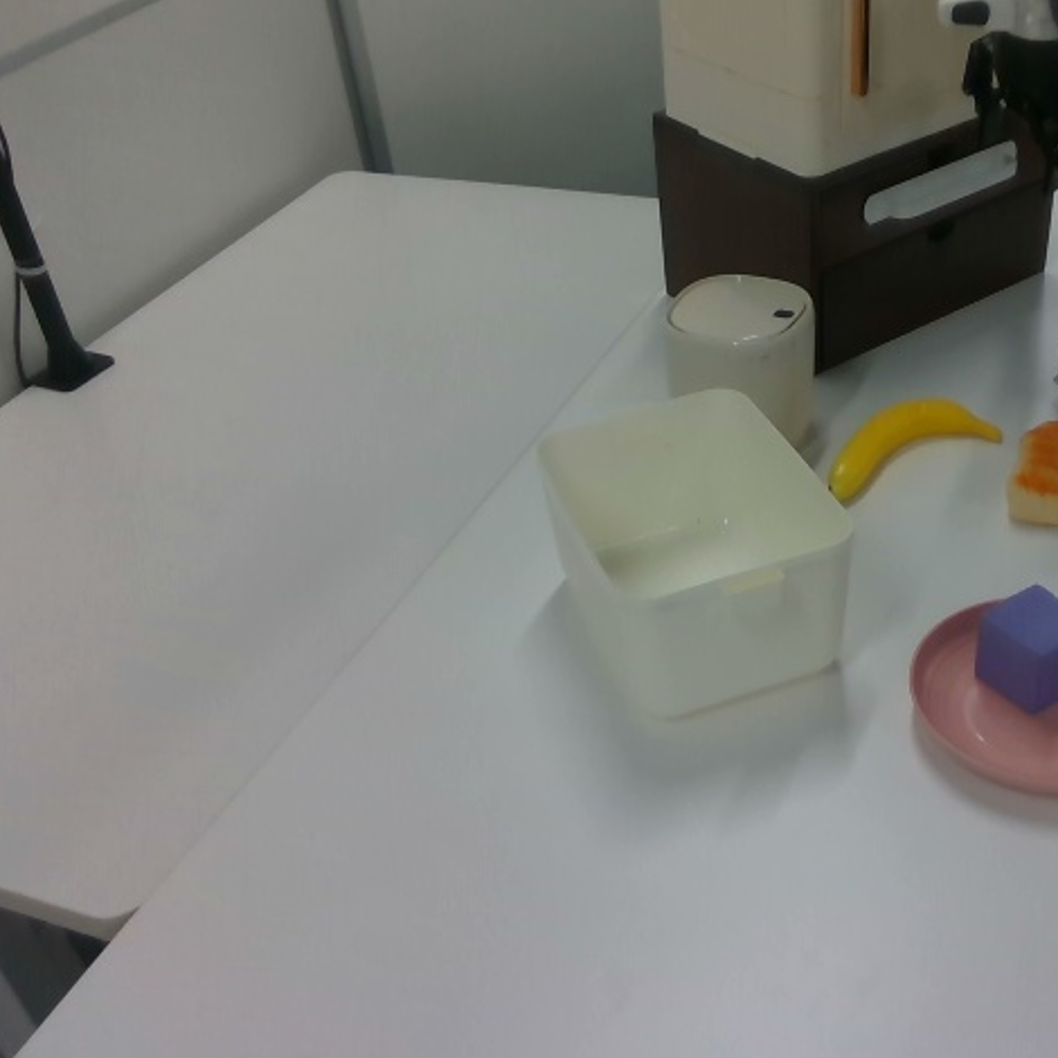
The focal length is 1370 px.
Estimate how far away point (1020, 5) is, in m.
1.130
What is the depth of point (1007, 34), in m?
1.175
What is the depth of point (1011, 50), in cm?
117.9
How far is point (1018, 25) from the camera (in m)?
1.147
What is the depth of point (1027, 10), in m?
1.130
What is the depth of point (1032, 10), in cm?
112.8
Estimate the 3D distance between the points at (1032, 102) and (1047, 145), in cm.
4.2
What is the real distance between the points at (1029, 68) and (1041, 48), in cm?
2.2
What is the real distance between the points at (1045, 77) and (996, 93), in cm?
7.9
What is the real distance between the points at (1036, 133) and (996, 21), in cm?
12.7
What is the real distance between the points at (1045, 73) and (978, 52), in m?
0.099
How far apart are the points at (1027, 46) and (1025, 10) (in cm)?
4.0
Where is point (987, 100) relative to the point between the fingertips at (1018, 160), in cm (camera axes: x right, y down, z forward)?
-3.6, -5.0, -2.6
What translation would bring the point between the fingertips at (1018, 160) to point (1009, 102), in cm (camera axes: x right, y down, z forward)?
-2.1, -4.0, -5.2
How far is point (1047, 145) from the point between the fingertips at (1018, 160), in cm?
7.0
